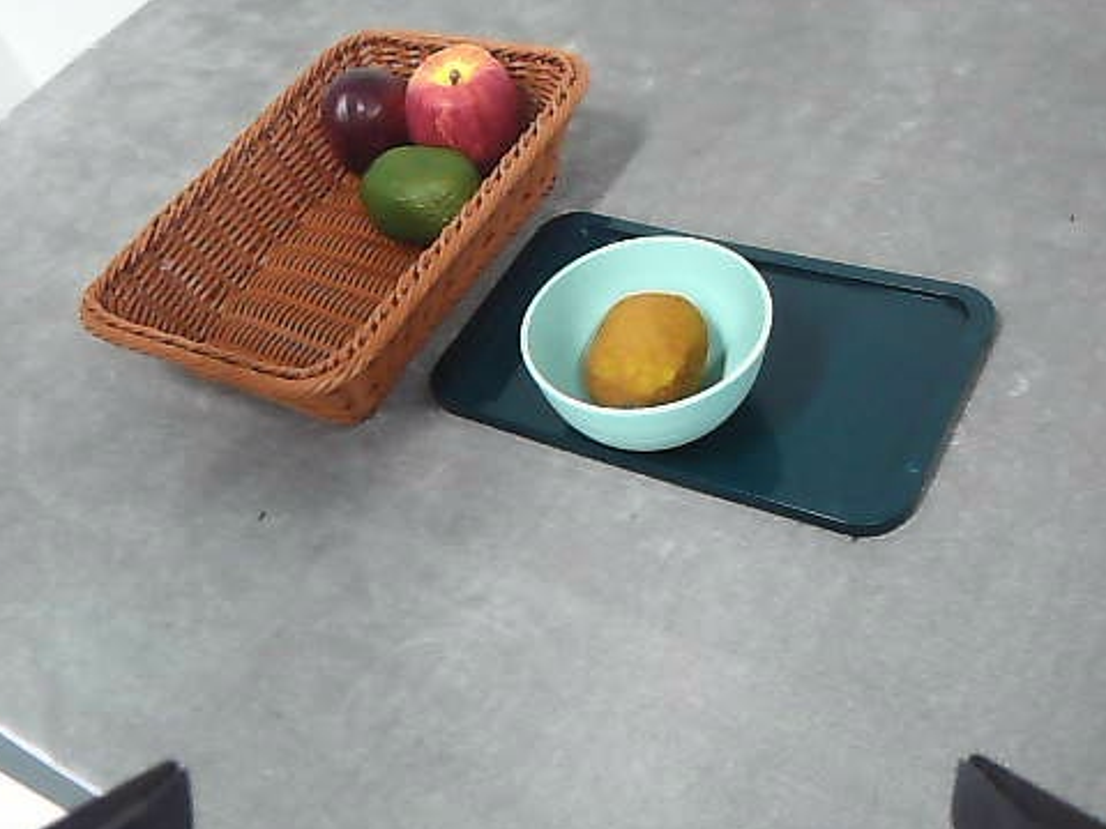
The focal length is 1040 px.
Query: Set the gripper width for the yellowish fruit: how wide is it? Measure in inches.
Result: 2.3 inches
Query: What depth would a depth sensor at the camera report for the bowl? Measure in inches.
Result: 20.7 inches
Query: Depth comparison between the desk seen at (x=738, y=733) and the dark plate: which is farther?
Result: the dark plate
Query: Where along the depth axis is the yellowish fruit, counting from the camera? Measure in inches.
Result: 19.4 inches
